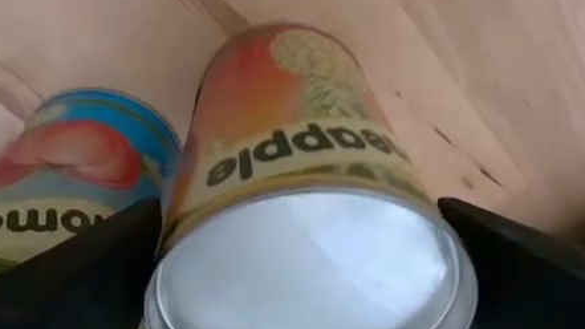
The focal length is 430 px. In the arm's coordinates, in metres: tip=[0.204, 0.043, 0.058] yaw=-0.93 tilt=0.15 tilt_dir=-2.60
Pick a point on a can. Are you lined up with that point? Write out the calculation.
Can: at (313, 281)
Spot straight below the gripper: (305, 212)
Offset right in the image ≈ 0.000 m
Offset up in the image ≈ 0.000 m
Image right, in the arm's axes = (cos(yaw), sin(yaw)) = (cos(-0.93), sin(-0.93)) = (0.598, -0.802)
Image up, in the arm's axes = (-sin(yaw), cos(yaw)) = (0.802, 0.598)
Move = offset right * image right + offset up * image up = 0.000 * (0.598, -0.802) + 0.000 * (0.802, 0.598) = (0.000, 0.000) m
Target = tip + move = (0.204, 0.043) + (0.000, 0.000) = (0.204, 0.043) m
Distance to move = sqrt(0.000^2 + 0.000^2) = 0.000 m
Lined up (within 0.02 m)? 0.000 < 0.02, so yes
